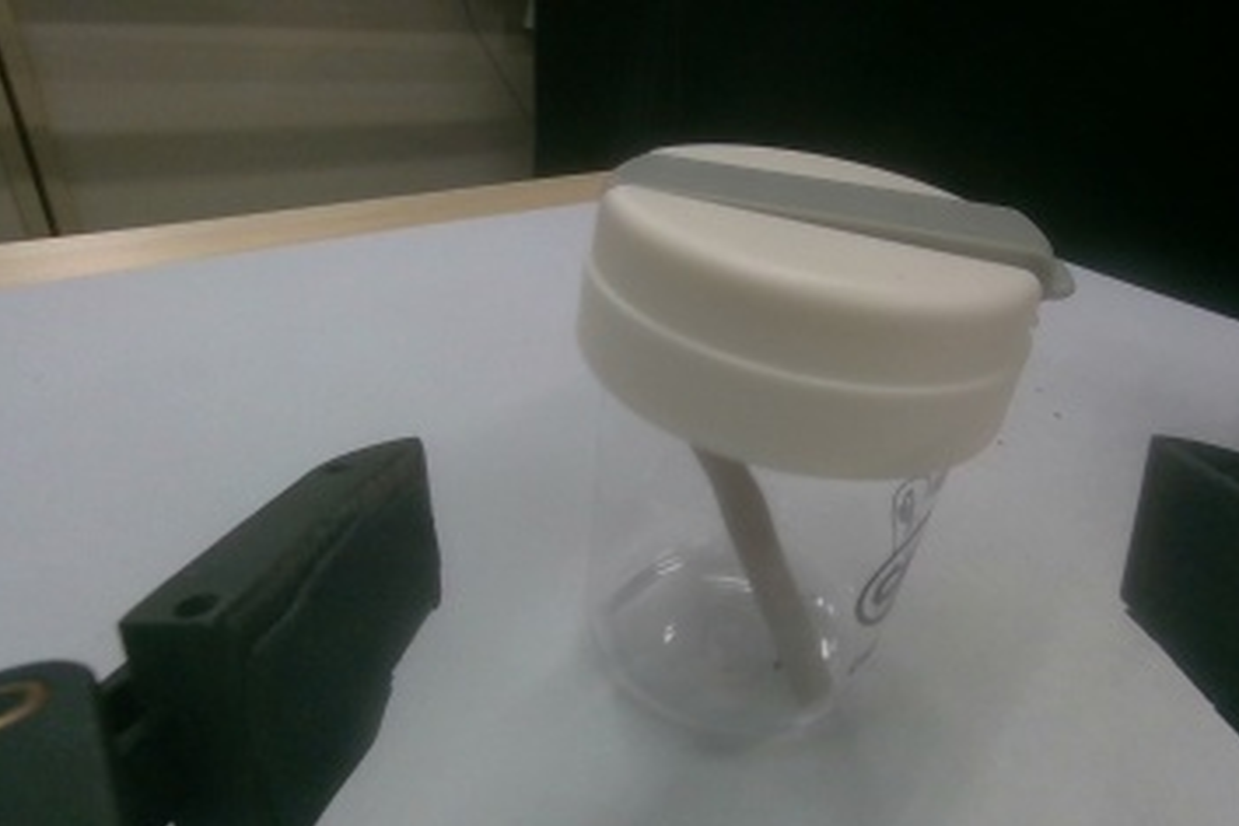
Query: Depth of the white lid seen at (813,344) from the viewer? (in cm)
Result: around 10.7 cm
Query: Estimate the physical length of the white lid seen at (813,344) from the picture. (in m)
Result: around 0.073 m
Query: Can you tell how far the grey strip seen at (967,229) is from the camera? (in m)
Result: around 0.130 m
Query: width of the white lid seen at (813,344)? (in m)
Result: around 0.039 m
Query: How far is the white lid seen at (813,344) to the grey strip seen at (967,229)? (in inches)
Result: around 1.7 in
